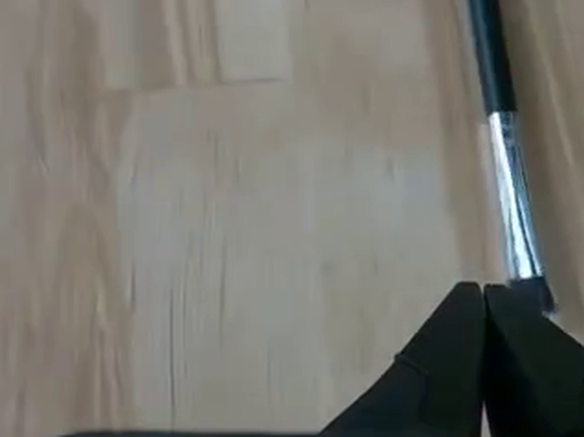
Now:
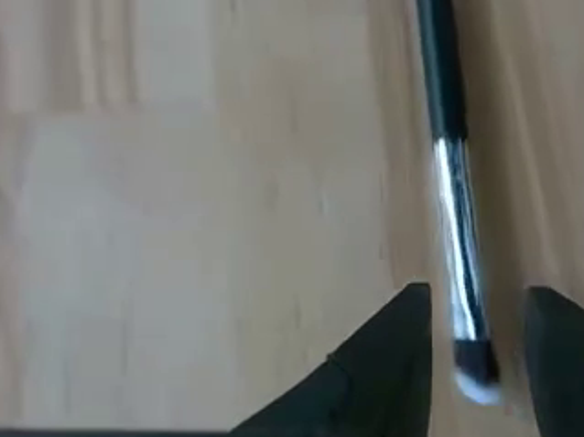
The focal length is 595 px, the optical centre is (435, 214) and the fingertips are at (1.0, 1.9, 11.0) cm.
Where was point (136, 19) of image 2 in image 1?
[218, 6]
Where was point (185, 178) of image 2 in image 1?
[270, 146]
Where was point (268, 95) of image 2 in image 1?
[339, 73]
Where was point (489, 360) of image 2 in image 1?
[545, 294]
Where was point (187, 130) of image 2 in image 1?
[269, 104]
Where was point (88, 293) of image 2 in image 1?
[186, 251]
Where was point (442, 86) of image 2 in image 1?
[493, 67]
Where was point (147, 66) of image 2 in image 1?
[230, 48]
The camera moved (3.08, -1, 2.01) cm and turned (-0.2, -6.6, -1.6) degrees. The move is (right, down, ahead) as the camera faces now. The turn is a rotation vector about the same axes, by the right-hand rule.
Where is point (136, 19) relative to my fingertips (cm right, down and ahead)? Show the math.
Same point in image 1: (218, 6)
Lens distortion: small
Corrected for the turn = (218, 6) rotated by (0.2, 6.6, 1.6) degrees = (298, 6)
Disparity in x = 298 - 136 = 162 px
Pixels from centre = 298 - 435 = -137 px
Depth = (focal length * move right - pixels from centre * move ahead) / disparity = (595 * 3.08 - (-137) * 2.01) / 162 = (1832.6 - (-275.37)) / 162 = 2107.97 / 162 = 13.0 cm
Right of the camera = (x - centre x) * depth / focal length = (136 - 435) * 13.0 / 595 = -6.5 cm
Down from the camera = (y - centre y) * depth / focal length = (19 - 214) * 13.0 / 595 = -4.3 cm
Offset = (right, down, depth) - fingertips = (-6.5, -4.3, 13.0) - (1.0, 1.9, 11.0) = (-7.5, -6.2, 2.0) cm
Is that point where the fingertips would close? no
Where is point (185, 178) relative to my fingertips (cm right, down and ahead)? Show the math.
Same point in image 1: (270, 146)
Lens distortion: small
Corrected for the turn = (270, 146) rotated by (0.2, 6.6, 1.6) degrees = (344, 142)
Disparity in x = 344 - 185 = 159 px
Pixels from centre = 344 - 435 = -91 px
Depth = (focal length * move right - pixels from centre * move ahead) / disparity = (595 * 3.08 - (-91) * 2.01) / 159 = (1832.6 - (-182.91)) / 159 = 2015.51 / 159 = 12.7 cm
Right of the camera = (x - centre x) * depth / focal length = (185 - 435) * 12.7 / 595 = -5.3 cm
Down from the camera = (y - centre y) * depth / focal length = (178 - 214) * 12.7 / 595 = -0.8 cm
Offset = (right, down, depth) - fingertips = (-5.3, -0.8, 12.7) - (1.0, 1.9, 11.0) = (-6.3, -2.7, 1.7) cm
Is that point where the fingertips would close? no
